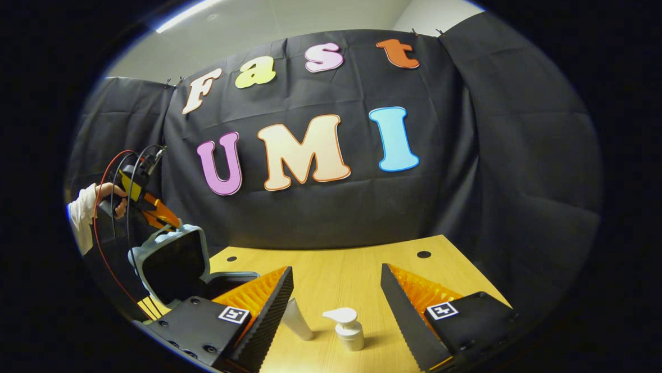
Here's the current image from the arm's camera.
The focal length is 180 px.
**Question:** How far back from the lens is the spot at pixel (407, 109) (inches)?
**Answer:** 25.0

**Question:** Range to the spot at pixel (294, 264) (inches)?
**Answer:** 26.0

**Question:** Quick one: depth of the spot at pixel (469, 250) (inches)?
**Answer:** 26.6

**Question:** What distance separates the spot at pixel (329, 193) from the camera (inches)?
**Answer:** 27.8

